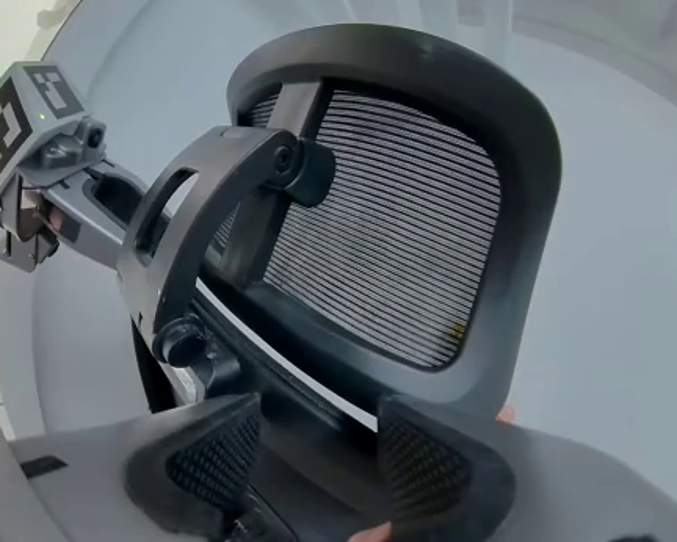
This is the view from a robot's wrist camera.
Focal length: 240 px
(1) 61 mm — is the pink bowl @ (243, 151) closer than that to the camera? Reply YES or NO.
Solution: I can't find the pink bowl in this picture.
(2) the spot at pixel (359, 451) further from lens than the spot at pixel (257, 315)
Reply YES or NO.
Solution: NO
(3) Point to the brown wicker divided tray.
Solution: No brown wicker divided tray in view, so I can't say.
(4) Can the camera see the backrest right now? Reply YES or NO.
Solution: YES
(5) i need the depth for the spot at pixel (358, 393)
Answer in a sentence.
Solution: It's about 93 mm away.
